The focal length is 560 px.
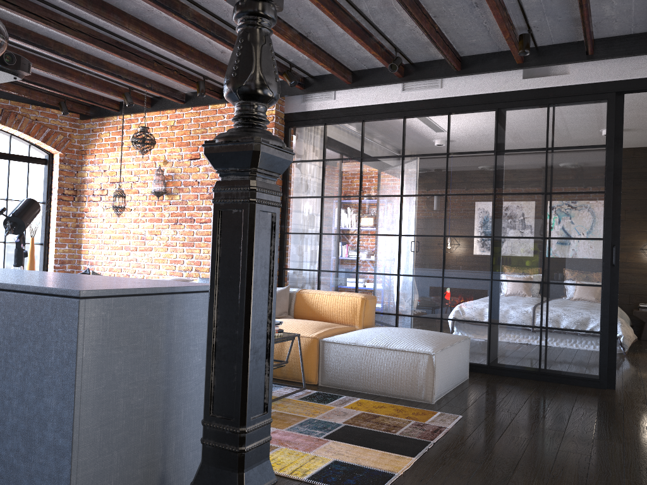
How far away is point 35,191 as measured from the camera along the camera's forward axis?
1588 inches

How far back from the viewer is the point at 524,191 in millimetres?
4779

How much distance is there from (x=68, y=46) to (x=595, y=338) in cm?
511

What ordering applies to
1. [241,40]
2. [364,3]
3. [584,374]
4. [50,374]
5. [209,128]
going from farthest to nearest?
[209,128] > [584,374] > [364,3] > [241,40] > [50,374]

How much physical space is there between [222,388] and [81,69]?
16.4ft

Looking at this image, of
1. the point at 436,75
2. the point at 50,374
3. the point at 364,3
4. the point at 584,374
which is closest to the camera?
the point at 50,374

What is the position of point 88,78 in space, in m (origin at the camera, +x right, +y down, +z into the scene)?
(-2.41, -1.72, 5.74)

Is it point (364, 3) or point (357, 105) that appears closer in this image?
point (364, 3)

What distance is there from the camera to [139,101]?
6.36m

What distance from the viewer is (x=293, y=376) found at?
13.8 feet

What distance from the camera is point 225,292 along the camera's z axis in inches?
62.3

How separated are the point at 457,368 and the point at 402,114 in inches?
96.3

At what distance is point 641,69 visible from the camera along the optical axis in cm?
437

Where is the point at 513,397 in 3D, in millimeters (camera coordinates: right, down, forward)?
(1365, 1089, 4029)

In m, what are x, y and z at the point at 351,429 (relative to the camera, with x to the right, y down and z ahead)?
(0.15, 1.01, 3.08)

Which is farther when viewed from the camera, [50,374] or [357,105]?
[357,105]

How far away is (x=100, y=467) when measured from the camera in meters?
1.51

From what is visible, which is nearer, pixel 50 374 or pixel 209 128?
pixel 50 374

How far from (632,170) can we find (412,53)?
16.4 ft

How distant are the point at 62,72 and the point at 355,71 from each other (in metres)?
2.86

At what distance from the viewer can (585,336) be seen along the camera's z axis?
452cm

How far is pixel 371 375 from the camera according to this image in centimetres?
393

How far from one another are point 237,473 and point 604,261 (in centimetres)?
387
